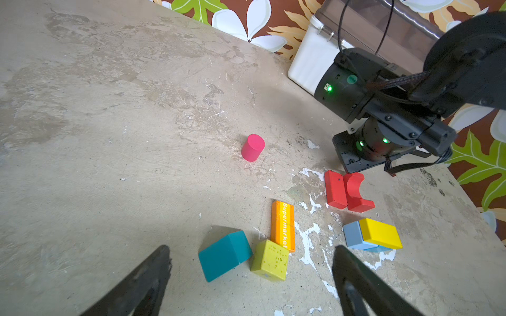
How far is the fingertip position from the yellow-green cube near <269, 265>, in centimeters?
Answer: The fingertips are 11.0 cm from the yellow-green cube near <269, 265>.
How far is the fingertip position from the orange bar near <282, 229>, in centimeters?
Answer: The fingertips are 14.6 cm from the orange bar near <282, 229>.
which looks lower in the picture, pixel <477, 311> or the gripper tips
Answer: In the picture, pixel <477, 311> appears lower than the gripper tips.
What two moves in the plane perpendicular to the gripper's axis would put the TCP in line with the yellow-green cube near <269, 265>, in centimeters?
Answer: In the gripper's own frame, pointing the fingers straight at the yellow-green cube near <269, 265> calls for a shift of 2.0 cm right and 9.2 cm down.
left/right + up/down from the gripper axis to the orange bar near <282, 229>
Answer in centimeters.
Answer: The in-plane displacement from the gripper axis to the orange bar near <282, 229> amounts to 4.1 cm right and 9.4 cm down.
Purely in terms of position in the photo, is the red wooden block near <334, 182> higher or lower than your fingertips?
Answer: The red wooden block near <334, 182> is higher in the photo.
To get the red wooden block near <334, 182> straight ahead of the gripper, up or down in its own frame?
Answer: For pointing at the red wooden block near <334, 182>, the required vertical shift in the gripper's frame is down.
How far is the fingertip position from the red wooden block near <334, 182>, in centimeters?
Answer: The fingertips are 26.6 cm from the red wooden block near <334, 182>.
